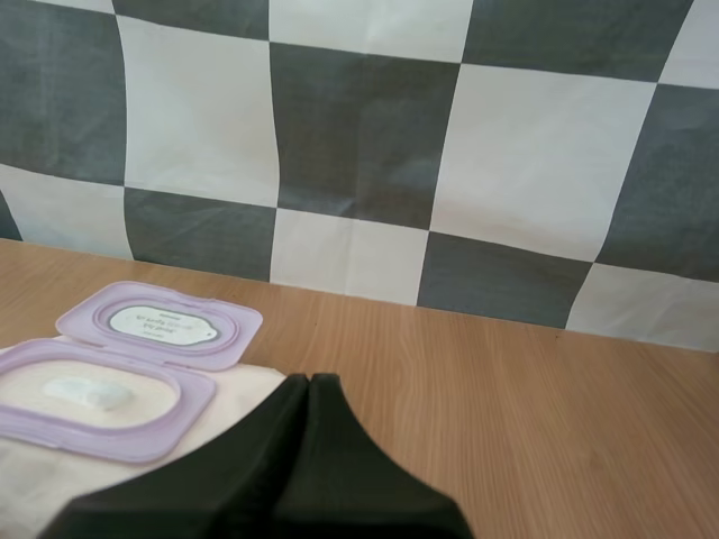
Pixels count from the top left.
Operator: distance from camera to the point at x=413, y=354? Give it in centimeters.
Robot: Roughly 37.9 centimeters.
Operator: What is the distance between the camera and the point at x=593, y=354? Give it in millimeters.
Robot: Roughly 410 millimeters.
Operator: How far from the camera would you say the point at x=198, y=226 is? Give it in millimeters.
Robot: Roughly 445 millimeters.
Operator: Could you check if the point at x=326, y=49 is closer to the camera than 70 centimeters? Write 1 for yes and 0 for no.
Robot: 1
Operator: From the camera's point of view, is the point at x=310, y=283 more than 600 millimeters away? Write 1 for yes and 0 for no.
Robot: 0
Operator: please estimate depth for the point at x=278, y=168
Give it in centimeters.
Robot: Roughly 41.8 centimeters.
